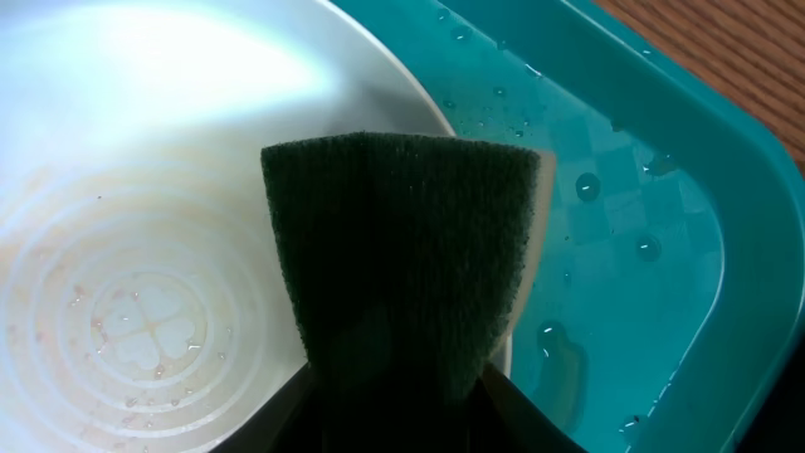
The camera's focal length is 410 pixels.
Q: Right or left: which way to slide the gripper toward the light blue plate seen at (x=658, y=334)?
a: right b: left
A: a
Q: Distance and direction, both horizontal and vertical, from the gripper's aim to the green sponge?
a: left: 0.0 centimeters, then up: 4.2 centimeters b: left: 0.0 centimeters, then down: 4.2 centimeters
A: a
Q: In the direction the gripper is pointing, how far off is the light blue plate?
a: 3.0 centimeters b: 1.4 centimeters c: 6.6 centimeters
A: a
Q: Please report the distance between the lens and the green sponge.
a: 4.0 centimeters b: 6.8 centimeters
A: b
